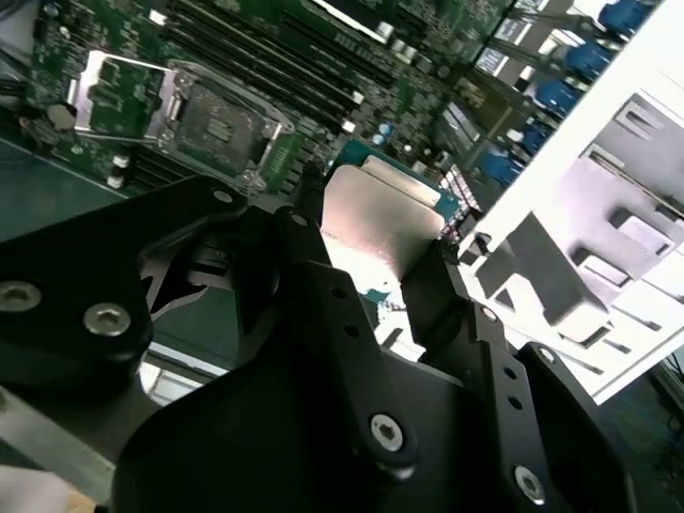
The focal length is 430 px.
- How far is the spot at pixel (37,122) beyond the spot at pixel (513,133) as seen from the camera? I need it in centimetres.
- 11.7cm
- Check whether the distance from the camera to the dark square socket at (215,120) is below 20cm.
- no
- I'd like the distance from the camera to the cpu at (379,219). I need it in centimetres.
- 14.3cm
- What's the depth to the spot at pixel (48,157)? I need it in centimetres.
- 35.0cm
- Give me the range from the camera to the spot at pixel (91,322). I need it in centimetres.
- 6.2cm
